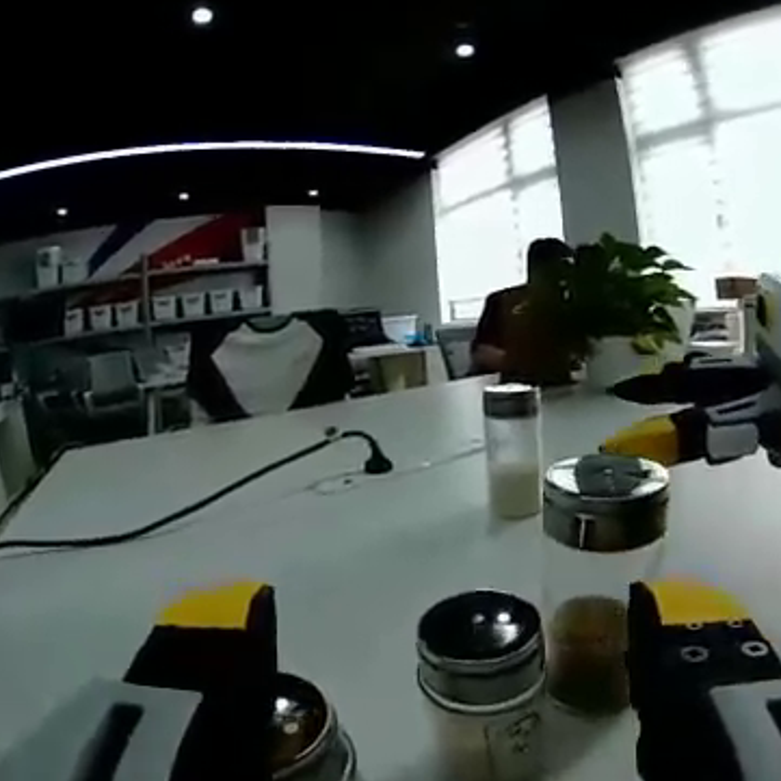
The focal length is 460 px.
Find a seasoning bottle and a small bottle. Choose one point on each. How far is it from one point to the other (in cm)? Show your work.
Seasoning bottle: pixel (481, 634), depth ~ 13.5 cm
Small bottle: pixel (511, 403), depth ~ 40.4 cm
Difference in the image plane ~ 7.9 cm
Depth difference = 40.4 - 13.5 = 26.9 cm
Straight-line distance = sqrt(difference in the image plane**2 + depth difference**2) = sqrt(7.9**2 + 26.9**2) = 28.0 cm
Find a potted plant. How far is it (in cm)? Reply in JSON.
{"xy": [626, 306], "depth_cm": 95.5}
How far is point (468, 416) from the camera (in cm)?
89.1
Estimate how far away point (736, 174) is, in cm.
198.6
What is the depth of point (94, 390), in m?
3.196
